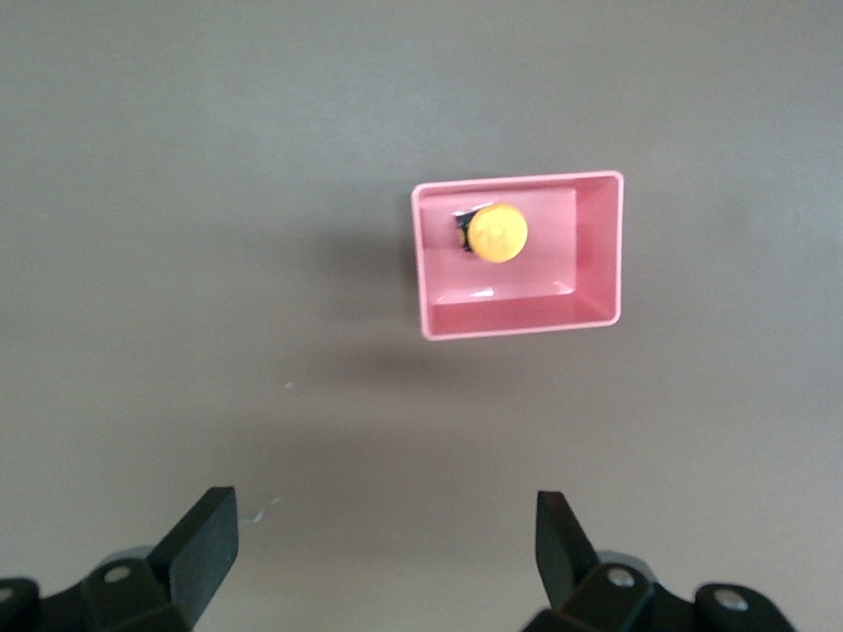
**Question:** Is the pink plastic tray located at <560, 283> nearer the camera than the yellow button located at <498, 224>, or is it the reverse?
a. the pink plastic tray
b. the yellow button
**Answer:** b.

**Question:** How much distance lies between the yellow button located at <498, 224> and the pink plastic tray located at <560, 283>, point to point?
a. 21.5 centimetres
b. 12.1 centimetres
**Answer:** b.

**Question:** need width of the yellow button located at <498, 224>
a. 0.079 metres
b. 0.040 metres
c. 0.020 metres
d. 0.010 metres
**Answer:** b.

